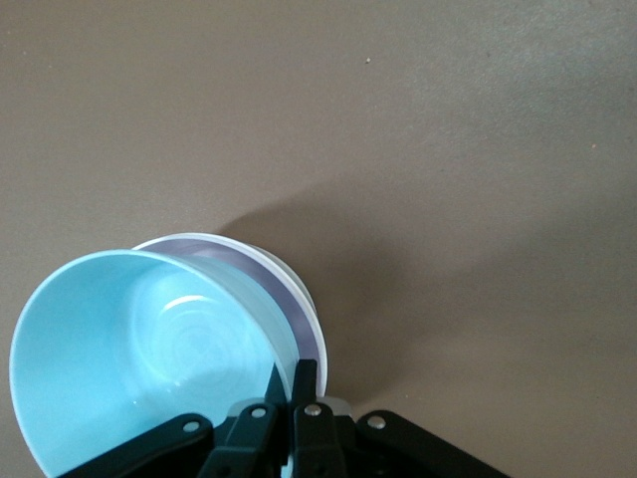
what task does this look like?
It looks like stacking or unstacking plastic cups or bowls.

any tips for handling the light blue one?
Pinch the rim gently, keep it level.

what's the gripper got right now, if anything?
It looks to be gripping the rim of a light blue cup or bowl, with one finger on each side of the wall.

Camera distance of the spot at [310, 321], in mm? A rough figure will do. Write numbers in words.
one hundred eighty-five millimetres

